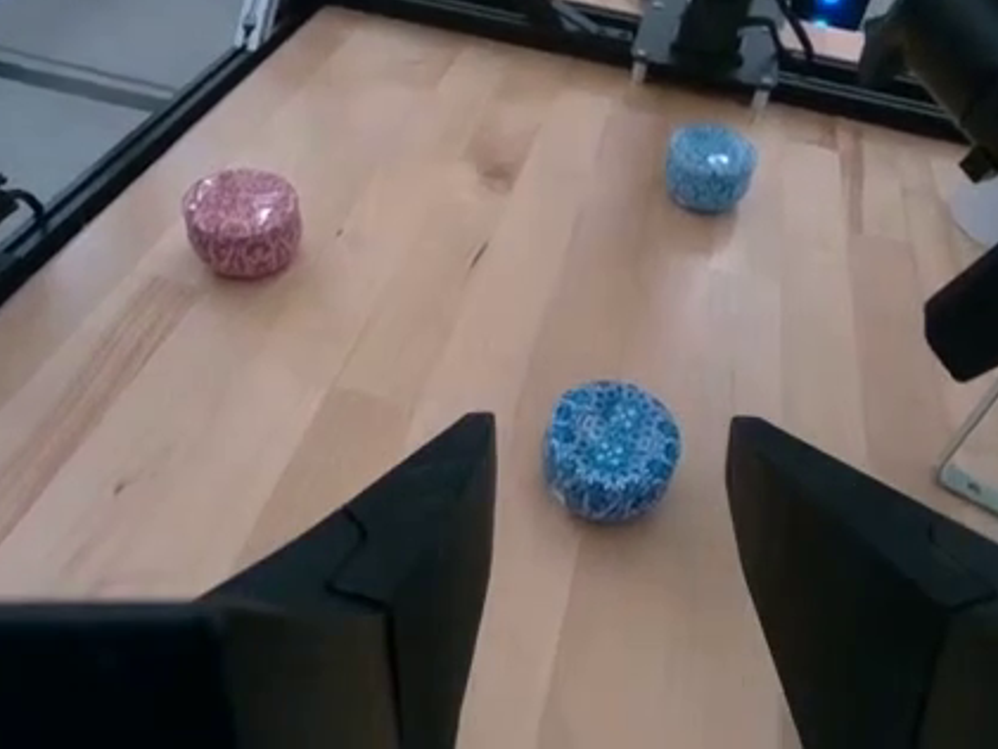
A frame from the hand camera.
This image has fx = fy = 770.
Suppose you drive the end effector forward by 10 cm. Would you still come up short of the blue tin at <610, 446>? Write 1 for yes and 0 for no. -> 1
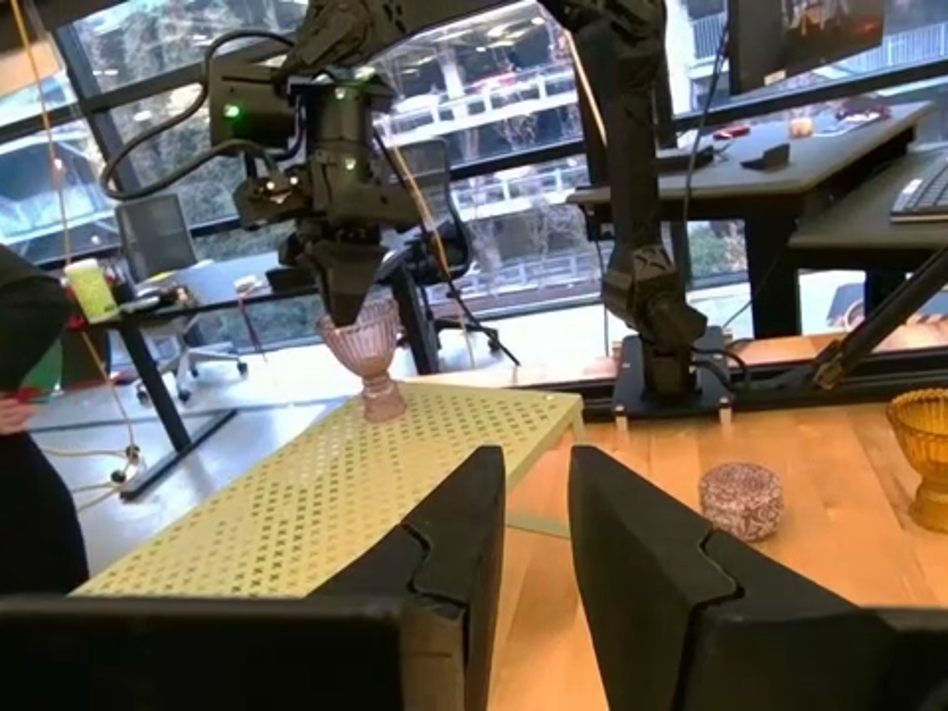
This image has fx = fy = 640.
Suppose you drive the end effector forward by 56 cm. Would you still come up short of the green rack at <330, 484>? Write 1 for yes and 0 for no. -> 0
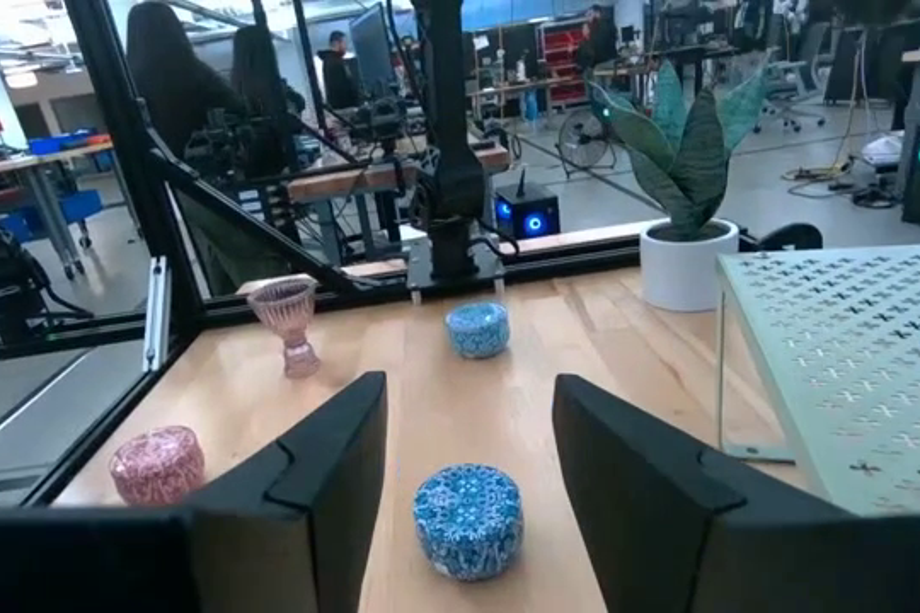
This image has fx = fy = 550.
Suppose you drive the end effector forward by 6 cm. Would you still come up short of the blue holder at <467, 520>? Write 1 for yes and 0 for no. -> 1
